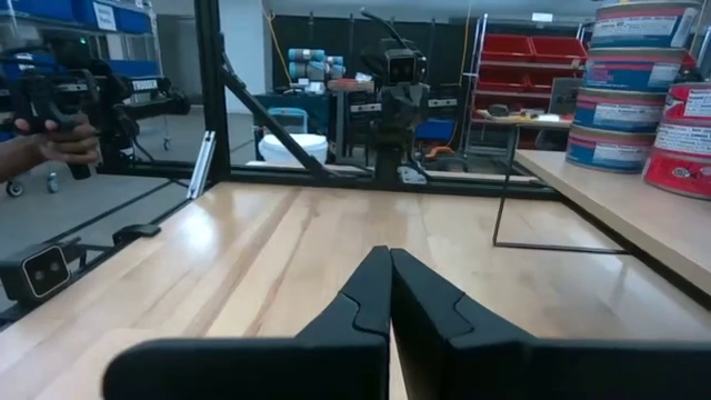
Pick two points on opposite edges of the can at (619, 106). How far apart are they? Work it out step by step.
Real size ≈ 4.0 cm
Edges: (618, 130), (621, 91)
Size in pixels = √((621 − 618)² + (130 − 91)²) = 39 px
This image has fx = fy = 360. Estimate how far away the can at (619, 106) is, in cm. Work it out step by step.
Distance from the camera = focal length × real size / size in pixels = 360 × 4.0 / 39 = 36.9 cm
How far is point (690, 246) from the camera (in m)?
0.221
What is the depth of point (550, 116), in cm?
328.0
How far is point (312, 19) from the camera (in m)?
3.672
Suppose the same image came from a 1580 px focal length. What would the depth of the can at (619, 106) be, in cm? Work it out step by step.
Distance from the camera = focal length × real size / size in pixels = 1580 × 4.0 / 39 = 162.1 cm
